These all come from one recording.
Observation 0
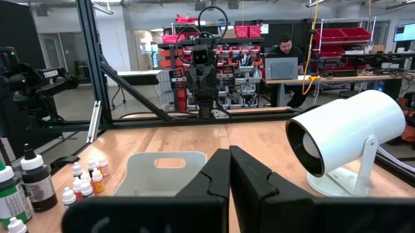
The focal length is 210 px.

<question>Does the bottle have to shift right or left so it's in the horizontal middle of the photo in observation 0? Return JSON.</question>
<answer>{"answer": "right"}</answer>
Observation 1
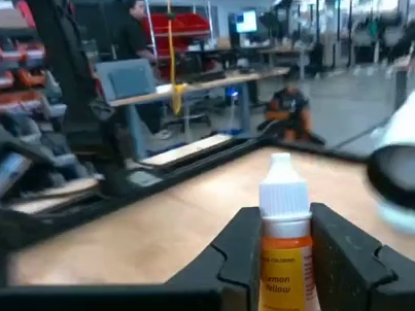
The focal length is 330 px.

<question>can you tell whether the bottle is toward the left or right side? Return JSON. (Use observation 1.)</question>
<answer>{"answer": "right"}</answer>
